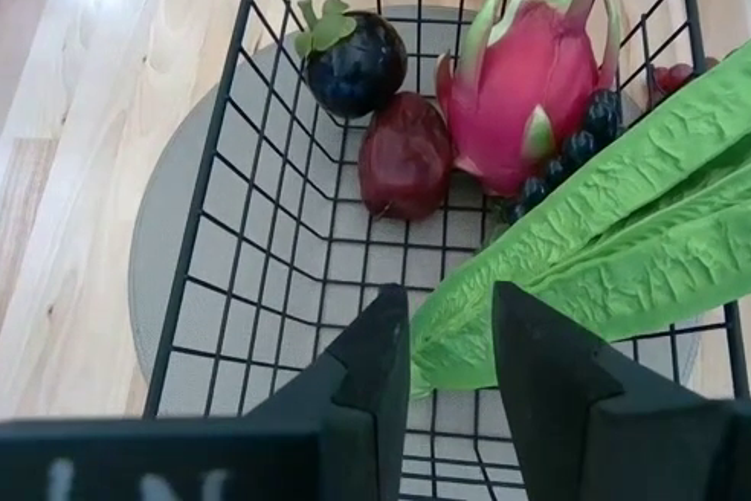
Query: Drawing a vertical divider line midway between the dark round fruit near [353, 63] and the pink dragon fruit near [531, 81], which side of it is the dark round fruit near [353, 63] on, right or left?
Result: left
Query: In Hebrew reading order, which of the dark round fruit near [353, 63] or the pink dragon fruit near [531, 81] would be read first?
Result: the pink dragon fruit
